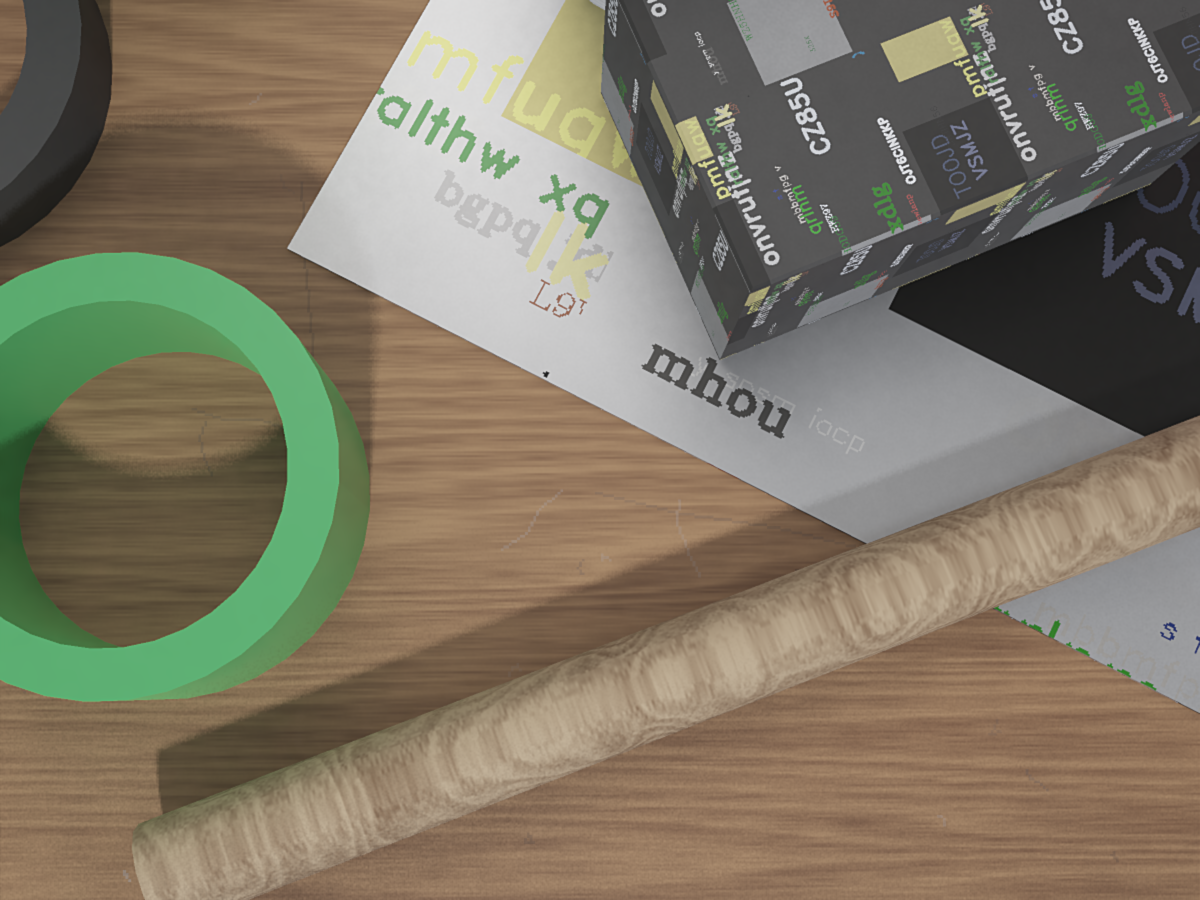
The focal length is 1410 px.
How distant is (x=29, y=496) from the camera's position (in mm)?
350

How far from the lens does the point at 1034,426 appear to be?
0.36m

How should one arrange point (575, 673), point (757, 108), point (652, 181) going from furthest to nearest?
point (652, 181) → point (575, 673) → point (757, 108)

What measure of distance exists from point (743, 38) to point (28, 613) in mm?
205

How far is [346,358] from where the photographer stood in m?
0.36

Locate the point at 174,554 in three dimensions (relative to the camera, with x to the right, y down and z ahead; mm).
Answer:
(-105, 26, 349)

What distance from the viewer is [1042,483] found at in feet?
1.10

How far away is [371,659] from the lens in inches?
13.61

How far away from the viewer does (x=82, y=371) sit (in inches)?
13.72

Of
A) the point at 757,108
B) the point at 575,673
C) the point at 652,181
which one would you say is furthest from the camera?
the point at 652,181

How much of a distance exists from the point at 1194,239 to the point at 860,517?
0.379 ft

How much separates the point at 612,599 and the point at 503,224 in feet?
0.33

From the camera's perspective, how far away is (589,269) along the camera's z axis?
14.24 inches

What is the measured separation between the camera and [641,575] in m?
0.35

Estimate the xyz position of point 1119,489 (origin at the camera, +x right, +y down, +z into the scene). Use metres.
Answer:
(0.121, 0.009, 0.329)

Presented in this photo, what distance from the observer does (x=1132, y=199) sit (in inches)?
14.48

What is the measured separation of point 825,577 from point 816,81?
112mm

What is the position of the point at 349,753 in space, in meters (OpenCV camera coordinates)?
(-0.057, 0.069, 0.321)

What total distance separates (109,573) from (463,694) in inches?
3.64

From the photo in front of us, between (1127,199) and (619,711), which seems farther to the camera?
(1127,199)

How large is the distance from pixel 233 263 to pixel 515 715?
138 mm

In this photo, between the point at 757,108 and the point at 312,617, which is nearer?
the point at 757,108
